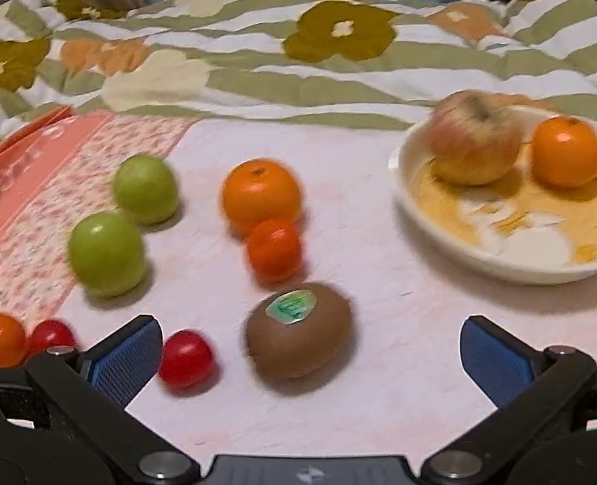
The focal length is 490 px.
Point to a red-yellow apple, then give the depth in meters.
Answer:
(475, 138), 0.317 meters

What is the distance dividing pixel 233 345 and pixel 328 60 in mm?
798

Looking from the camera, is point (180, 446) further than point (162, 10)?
No

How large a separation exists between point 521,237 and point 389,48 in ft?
2.296

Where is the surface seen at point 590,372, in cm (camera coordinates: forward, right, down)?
(7.9, 5.4, 2.5)

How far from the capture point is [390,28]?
0.941m

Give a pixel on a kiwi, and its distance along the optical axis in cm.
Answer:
(300, 330), 24.4 cm

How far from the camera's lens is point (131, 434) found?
67 millimetres

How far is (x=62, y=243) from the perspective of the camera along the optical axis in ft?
1.188

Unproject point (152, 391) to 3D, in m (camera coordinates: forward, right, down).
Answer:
(0.262, -0.082, 0.084)

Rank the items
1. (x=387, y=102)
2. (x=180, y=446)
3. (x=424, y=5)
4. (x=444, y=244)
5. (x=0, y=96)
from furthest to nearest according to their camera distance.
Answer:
(x=424, y=5)
(x=0, y=96)
(x=387, y=102)
(x=444, y=244)
(x=180, y=446)

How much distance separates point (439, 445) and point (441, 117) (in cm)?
22.1

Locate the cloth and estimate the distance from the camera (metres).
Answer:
(434, 393), 0.247 metres

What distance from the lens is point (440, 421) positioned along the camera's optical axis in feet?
0.770

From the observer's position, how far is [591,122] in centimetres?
71.2

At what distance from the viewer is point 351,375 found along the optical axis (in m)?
0.261

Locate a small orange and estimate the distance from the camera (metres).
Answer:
(1, 338), 0.262 metres

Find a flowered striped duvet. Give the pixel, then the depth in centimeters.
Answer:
(302, 62), 97.4 centimeters

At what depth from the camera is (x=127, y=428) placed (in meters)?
0.069

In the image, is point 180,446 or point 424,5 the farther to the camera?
point 424,5

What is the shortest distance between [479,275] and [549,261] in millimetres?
51

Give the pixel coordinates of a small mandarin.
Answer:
(275, 249)

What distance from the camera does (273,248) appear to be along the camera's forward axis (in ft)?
0.980
